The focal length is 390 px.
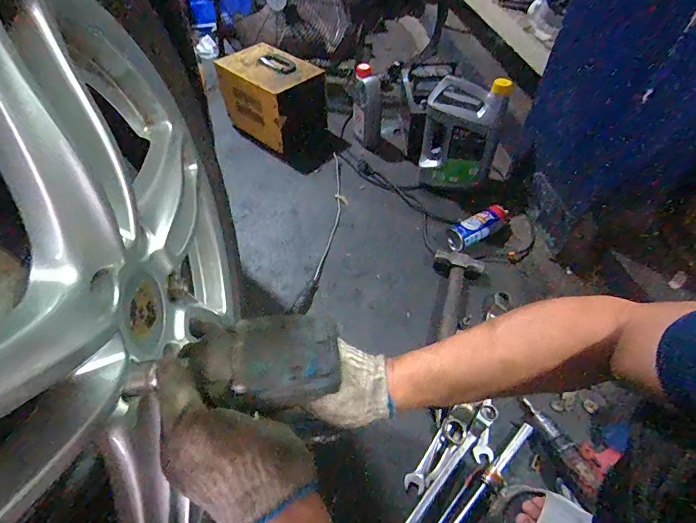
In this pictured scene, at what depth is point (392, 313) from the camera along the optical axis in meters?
0.901

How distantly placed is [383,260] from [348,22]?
100.0cm

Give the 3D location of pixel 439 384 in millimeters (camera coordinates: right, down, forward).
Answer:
(84, 112, 354)

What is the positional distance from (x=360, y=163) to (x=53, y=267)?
1085 mm

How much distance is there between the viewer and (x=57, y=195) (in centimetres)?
24.9

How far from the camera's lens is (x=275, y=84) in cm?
121.6

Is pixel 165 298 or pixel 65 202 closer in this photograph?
pixel 65 202

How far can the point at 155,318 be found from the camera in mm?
375

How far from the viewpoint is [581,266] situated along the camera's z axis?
36.88 inches

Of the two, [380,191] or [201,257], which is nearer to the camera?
[201,257]

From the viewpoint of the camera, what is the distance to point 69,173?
249 millimetres

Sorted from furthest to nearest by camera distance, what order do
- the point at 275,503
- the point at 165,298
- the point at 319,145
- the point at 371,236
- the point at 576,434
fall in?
the point at 319,145, the point at 371,236, the point at 576,434, the point at 165,298, the point at 275,503

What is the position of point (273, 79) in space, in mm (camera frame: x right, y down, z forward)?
(-236, -573, 1220)

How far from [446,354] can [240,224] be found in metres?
0.856

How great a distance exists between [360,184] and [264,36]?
3.008 feet

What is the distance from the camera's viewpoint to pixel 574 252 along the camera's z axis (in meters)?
0.931

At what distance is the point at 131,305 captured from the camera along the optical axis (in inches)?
13.23

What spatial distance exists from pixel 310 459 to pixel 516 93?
992mm

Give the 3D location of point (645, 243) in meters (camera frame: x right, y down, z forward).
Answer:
(0.620, -0.038, 0.805)

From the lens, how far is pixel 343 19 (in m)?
1.426

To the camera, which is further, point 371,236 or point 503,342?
point 371,236

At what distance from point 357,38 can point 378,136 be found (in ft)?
1.418

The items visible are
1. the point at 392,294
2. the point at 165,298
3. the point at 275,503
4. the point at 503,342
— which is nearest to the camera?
the point at 275,503
